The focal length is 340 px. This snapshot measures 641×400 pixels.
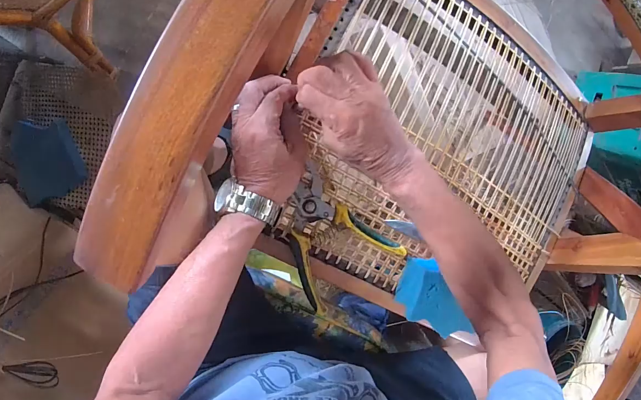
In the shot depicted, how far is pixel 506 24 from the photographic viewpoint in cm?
39.5

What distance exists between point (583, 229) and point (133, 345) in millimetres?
1278

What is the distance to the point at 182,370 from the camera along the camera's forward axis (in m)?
0.273

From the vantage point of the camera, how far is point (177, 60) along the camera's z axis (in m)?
0.115

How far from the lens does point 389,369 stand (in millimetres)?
491

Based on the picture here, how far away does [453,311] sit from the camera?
408mm

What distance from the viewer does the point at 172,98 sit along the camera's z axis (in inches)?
4.61

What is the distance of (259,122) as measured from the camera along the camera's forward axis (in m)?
0.318

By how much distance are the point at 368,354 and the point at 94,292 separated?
707mm

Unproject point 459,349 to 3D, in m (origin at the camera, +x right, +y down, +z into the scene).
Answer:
(0.254, 0.254, 0.518)

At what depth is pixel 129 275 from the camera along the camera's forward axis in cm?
12.5

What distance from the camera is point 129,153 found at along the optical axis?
11.8 centimetres

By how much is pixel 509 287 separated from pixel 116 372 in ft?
1.298

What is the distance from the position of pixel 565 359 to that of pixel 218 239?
1143 millimetres

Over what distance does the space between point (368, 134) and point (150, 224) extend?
0.234 metres

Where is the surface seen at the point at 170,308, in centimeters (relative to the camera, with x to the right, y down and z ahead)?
(-13.9, 10.2, 28.1)

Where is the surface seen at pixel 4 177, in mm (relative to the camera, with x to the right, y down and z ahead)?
(-982, -100, 712)
